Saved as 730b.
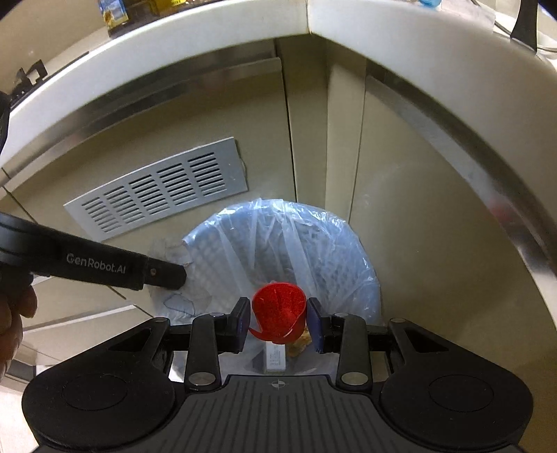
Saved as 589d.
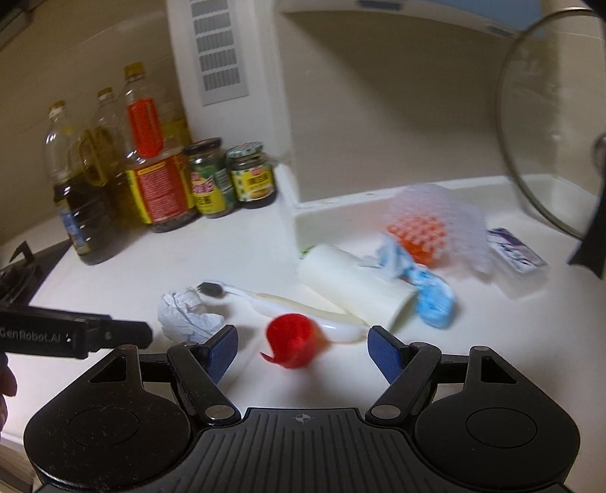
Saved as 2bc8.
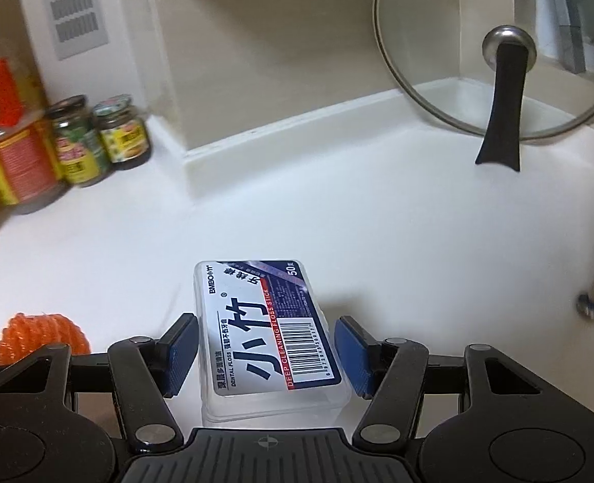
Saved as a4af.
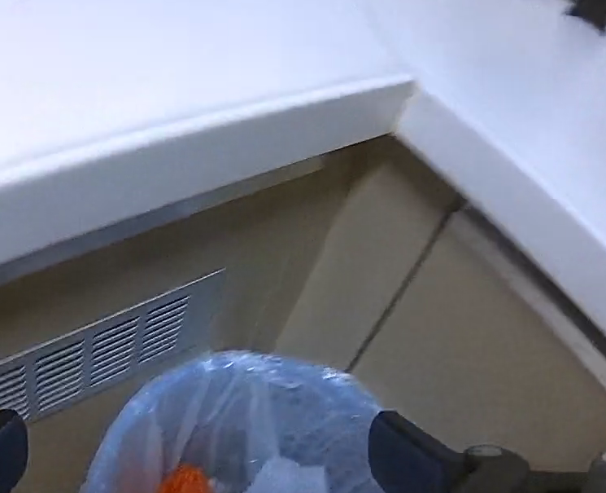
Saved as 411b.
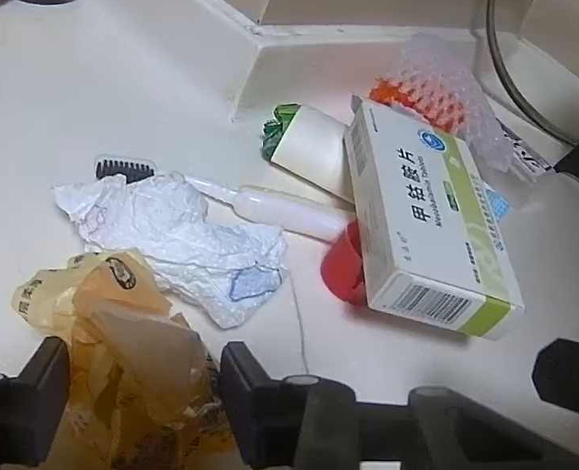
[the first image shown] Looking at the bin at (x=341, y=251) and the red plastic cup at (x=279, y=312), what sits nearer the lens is the red plastic cup.
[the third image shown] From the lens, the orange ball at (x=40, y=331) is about 6.5 inches away.
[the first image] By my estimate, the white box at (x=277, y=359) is 11.4 inches from the camera.
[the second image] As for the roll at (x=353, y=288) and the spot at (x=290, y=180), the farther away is the spot at (x=290, y=180).
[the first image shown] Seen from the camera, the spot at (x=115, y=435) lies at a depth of 1.3 inches.
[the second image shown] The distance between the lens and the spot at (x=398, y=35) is 8.2 inches.
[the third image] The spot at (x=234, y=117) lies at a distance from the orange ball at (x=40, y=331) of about 12.1 inches.
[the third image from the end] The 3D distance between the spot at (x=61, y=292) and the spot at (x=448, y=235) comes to 14.8 inches.
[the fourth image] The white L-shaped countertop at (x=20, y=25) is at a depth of 10.0 inches.
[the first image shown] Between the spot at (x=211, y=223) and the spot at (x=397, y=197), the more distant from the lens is the spot at (x=211, y=223).
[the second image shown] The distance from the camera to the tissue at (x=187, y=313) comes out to 8.5 inches.
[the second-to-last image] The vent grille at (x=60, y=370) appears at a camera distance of 12.7 inches.
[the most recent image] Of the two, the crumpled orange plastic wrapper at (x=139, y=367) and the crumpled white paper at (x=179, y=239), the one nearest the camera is the crumpled orange plastic wrapper.
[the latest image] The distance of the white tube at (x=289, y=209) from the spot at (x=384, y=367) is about 3.6 inches.
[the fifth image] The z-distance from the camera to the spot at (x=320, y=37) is 14.6 inches.
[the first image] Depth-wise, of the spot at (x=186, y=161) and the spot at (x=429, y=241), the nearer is the spot at (x=429, y=241).
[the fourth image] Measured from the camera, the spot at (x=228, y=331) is 17.5 inches away.
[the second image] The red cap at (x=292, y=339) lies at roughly 8.0 inches from the camera.
